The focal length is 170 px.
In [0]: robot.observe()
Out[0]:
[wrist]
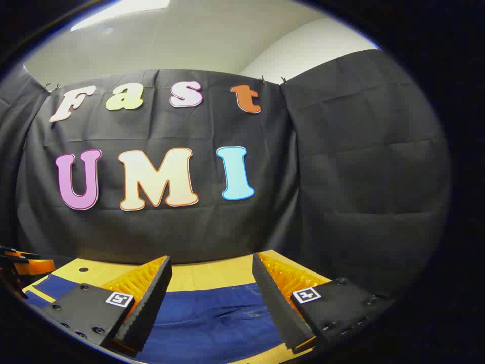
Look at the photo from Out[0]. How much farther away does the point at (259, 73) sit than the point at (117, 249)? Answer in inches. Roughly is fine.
33 inches
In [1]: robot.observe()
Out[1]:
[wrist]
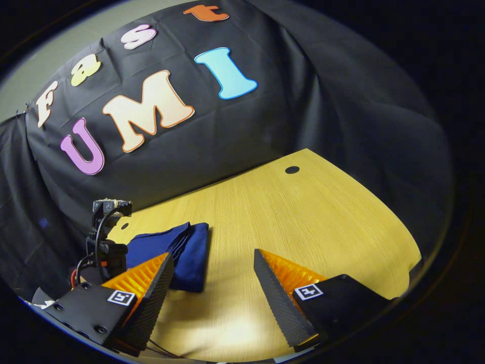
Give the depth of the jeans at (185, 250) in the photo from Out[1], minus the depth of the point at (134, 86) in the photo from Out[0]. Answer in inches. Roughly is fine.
-12 inches
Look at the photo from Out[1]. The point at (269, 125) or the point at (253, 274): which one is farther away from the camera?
the point at (269, 125)
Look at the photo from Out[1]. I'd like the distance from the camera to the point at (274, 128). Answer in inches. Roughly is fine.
25 inches
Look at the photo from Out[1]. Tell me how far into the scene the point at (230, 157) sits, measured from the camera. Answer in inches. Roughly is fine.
26 inches
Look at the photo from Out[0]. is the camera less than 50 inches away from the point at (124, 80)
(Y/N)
Y
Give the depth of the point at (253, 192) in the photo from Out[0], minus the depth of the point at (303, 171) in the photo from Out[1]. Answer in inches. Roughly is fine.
15 inches
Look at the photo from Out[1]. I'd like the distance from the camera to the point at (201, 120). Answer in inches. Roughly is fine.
22 inches
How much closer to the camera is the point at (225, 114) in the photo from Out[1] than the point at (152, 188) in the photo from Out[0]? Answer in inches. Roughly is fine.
5 inches
